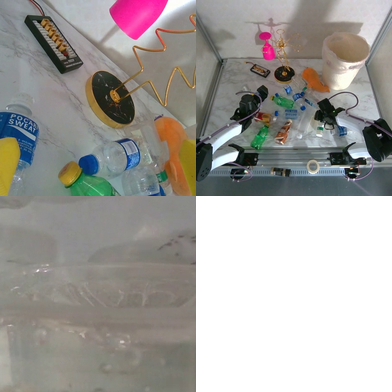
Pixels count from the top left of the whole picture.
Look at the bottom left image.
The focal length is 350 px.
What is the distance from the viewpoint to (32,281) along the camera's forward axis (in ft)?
0.348

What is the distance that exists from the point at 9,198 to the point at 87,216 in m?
0.025

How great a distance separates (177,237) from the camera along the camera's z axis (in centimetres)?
9.2

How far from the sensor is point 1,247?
0.353 ft

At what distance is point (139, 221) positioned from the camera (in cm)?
9.5

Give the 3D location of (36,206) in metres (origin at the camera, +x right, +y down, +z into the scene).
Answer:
(-0.018, -0.026, 0.102)

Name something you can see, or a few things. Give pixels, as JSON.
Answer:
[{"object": "clear bottle", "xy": [132, 366]}]

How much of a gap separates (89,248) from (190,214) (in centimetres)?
3.0

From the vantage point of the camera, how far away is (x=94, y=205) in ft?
0.319

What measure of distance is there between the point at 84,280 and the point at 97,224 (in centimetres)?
1.6

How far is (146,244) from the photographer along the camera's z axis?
0.312 ft

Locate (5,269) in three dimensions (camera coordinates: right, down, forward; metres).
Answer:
(-0.028, -0.008, 0.108)

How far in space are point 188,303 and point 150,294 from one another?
0.011 meters

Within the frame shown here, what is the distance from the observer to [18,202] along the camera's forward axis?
10.4 cm

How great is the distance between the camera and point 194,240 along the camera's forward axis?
0.299 feet
